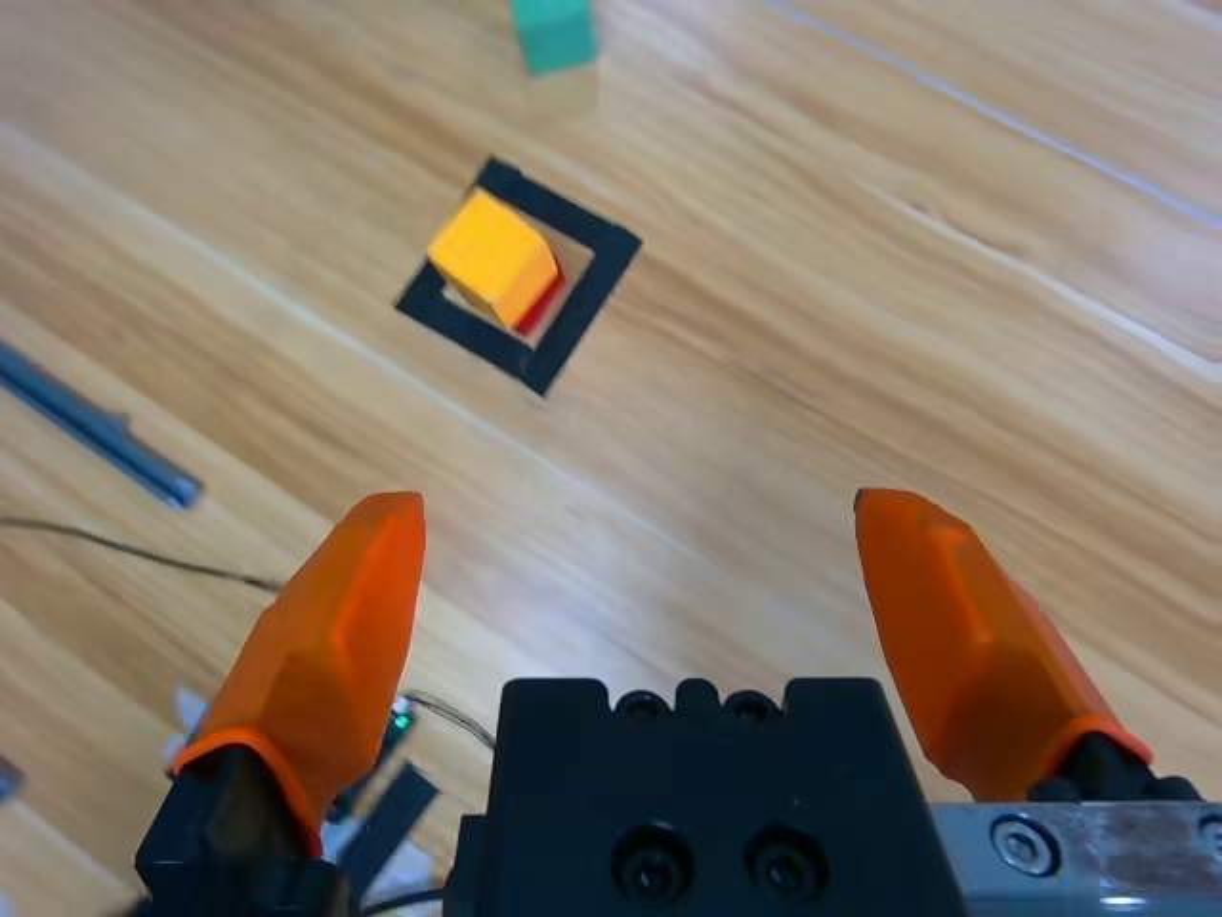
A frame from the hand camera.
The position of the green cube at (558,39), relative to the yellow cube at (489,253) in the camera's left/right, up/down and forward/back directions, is 2.6 cm right, 13.5 cm up and 6.6 cm forward.
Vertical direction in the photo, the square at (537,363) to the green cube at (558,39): up.
